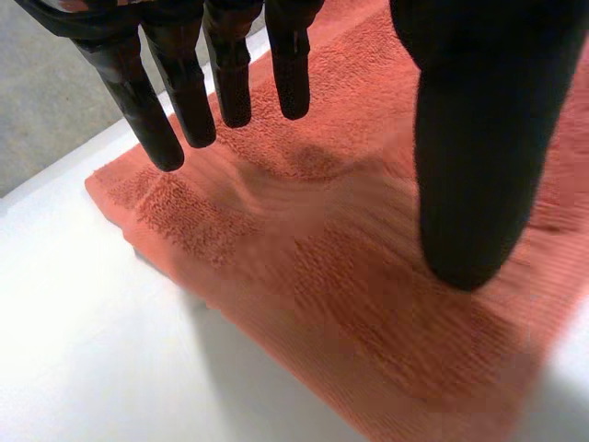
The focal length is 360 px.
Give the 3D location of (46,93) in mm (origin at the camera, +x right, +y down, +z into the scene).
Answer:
(-389, -204, 559)

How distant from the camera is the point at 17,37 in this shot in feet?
1.706

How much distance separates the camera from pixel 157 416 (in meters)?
0.125

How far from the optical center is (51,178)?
1.684ft

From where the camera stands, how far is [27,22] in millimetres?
518

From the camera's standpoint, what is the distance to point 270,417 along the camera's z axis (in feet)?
0.355

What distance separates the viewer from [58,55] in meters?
0.547

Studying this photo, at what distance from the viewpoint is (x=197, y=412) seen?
0.391 feet

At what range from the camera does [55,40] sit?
538 mm

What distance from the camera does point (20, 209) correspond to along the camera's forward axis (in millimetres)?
414
